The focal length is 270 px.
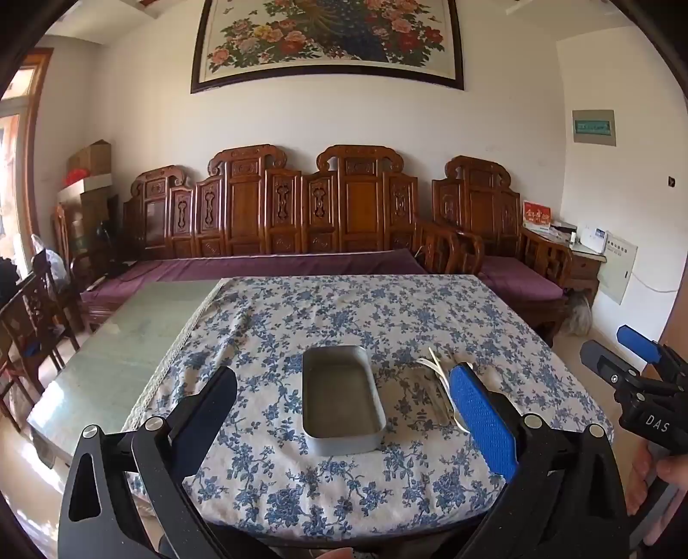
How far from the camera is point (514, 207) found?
1512 mm

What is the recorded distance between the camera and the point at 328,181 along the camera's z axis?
1.47 metres

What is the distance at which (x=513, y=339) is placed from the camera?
59.6 centimetres

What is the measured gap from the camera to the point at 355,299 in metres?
0.79

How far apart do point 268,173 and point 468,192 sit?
1.26 metres

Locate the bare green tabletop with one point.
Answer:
(116, 344)

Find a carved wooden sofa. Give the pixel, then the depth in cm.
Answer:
(301,214), 150.3 cm

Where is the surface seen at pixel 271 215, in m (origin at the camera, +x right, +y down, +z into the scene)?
(-0.432, -0.465, 1.498)

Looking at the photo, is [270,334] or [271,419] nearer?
[271,419]

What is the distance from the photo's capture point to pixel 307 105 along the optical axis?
1.31 metres

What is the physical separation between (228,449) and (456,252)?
102.8cm

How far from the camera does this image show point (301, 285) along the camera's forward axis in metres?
0.88

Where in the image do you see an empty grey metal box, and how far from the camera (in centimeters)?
(342, 398), 45.3 centimeters

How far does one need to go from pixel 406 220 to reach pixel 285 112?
1.02 metres

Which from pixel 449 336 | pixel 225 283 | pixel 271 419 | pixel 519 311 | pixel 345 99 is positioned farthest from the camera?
pixel 345 99

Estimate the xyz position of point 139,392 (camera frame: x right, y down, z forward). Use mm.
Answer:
(-434, 212, 407)

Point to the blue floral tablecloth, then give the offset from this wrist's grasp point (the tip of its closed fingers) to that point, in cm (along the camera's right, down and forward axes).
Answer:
(344, 317), offset (0.3, 3.2, 57.1)

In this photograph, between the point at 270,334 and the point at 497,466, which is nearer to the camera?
the point at 497,466

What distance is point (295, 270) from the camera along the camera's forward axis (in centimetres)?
129.3

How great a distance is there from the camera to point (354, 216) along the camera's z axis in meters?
1.52

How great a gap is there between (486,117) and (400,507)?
2044 millimetres
